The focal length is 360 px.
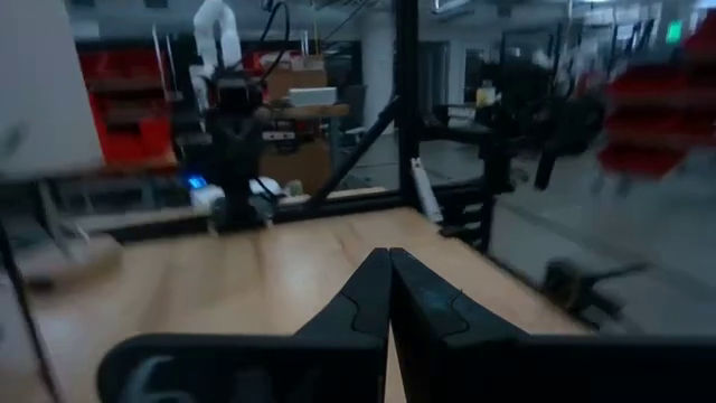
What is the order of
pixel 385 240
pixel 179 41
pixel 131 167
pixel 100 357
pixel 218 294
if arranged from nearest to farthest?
pixel 100 357, pixel 218 294, pixel 385 240, pixel 131 167, pixel 179 41

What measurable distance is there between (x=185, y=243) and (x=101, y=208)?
2891 millimetres

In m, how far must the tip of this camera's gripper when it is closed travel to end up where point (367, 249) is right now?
0.514

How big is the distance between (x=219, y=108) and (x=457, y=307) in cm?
56.8

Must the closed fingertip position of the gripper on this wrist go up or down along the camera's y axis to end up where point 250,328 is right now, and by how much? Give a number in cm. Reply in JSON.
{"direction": "down", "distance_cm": 12.4}

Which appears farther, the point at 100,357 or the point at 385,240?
the point at 385,240

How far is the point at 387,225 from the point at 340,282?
23.7 centimetres

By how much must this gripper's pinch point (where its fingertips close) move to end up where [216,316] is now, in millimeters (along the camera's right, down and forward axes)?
(-188, 118, 335)

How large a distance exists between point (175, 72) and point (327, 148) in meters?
2.009

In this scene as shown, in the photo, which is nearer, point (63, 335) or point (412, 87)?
point (63, 335)

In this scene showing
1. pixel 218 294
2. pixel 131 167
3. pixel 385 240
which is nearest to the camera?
pixel 218 294

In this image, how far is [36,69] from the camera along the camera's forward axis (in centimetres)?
47.6

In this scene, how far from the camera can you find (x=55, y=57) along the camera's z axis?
49.6 centimetres

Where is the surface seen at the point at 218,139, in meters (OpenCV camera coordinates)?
(-0.208, -0.096, 0.528)

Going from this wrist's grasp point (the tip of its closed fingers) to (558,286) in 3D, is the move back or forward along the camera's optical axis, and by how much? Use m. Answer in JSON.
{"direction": "forward", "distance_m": 0.312}

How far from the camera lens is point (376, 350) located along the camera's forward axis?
36mm

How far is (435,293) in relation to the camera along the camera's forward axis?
0.243ft

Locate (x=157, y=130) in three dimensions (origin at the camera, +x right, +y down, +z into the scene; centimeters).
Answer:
(-122.2, -44.9, 215.9)

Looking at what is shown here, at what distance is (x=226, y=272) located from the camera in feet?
1.825

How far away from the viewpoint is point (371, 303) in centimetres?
7.0

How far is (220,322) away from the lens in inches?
17.00

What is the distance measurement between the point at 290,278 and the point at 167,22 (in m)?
4.257

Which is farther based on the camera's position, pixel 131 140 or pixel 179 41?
pixel 179 41

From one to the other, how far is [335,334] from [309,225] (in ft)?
2.273

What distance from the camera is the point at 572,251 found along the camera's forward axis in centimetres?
228.1

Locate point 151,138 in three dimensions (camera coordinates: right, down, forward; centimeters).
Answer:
(-125.0, -40.1, 214.9)

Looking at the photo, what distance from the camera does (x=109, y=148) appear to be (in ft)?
6.776
